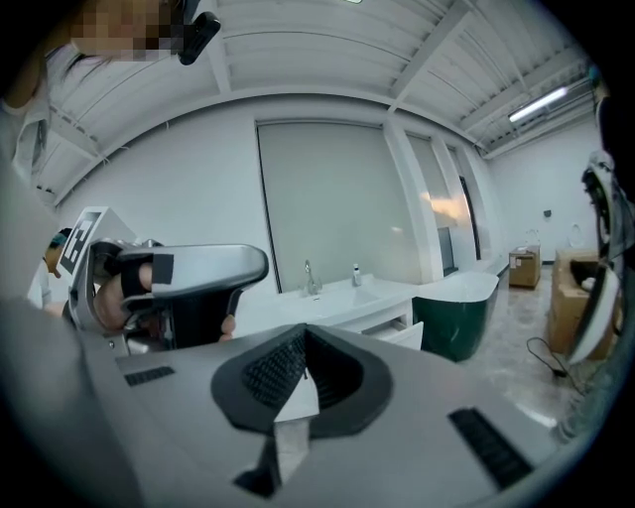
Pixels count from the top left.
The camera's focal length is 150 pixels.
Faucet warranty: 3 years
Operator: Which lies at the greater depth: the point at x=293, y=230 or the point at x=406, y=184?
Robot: point at x=406, y=184
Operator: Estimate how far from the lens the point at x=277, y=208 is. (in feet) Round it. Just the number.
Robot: 4
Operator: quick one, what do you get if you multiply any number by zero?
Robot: You always get zero.
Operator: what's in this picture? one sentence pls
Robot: A fisheye view of a white room with a sink counter, a green tub and cardboard boxes, with grey and black gripper-like hardware in the foreground.
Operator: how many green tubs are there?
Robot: Just one
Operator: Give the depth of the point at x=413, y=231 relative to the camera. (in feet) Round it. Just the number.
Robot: 5
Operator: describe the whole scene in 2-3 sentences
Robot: It's a wide fisheye shot of a bright room with white walls and a white beamed ceiling. A white counter with a faucet stands against the back wall, next to a dark green tub with a white interior, and there are cardboard boxes on the right. Grey and black hardware fills the foreground, with a hand holding part of it on the left.
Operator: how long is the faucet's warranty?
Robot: 3 years
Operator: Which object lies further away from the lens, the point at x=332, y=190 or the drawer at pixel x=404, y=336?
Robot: point at x=332, y=190
